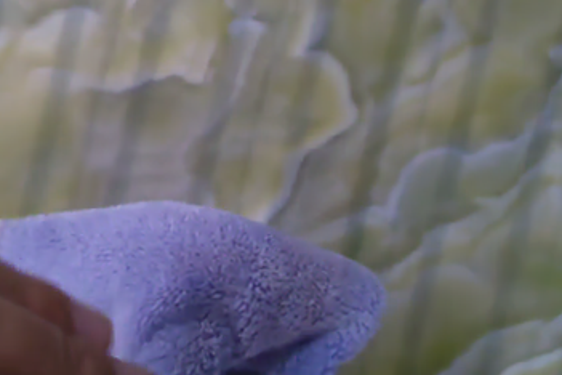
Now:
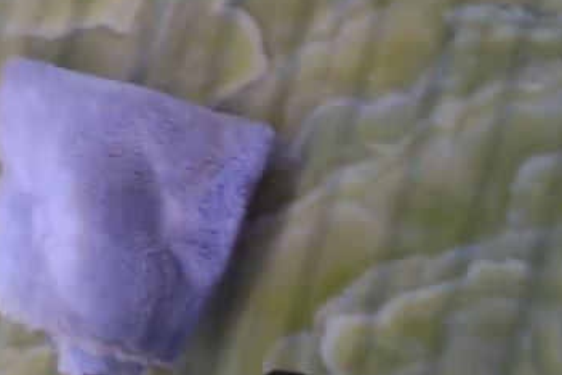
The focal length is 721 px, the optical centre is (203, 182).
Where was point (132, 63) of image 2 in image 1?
[207, 117]
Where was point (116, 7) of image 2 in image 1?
[188, 55]
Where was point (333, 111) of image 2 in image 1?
[432, 162]
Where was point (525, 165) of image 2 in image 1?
out of view
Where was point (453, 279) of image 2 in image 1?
out of view
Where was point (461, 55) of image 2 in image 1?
out of view
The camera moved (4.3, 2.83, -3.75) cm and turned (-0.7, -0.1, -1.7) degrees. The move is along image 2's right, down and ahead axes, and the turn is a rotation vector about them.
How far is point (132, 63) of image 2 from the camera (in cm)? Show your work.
Match in image 1: (207, 117)
Lens distortion: small
Corrected for the turn = (207, 117) rotated by (0.7, 0.1, 1.7) degrees = (210, 108)
Parallax in x = 210 - 132 = 78 px
Pixels from centre = 210 - 203 = 7 px
Depth = (focal length * move right - pixels from centre * move ahead) / parallax = (721 * 4.3 - 7 * (-3.75)) / 78 = (3100.3 - (-26.25)) / 78 = 3126.55 / 78 = 40.1 cm
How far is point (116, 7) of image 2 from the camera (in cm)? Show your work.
Match in image 1: (188, 55)
Lens distortion: small
Corrected for the turn = (188, 55) rotated by (0.7, 0.1, 1.7) degrees = (193, 46)
Parallax in x = 193 - 116 = 77 px
Pixels from centre = 193 - 203 = -10 px
Depth = (focal length * move right - pixels from centre * move ahead) / parallax = (721 * 4.3 - (-10) * (-3.75)) / 77 = (3100.3 - 37.5) / 77 = 3062.8 / 77 = 39.8 cm
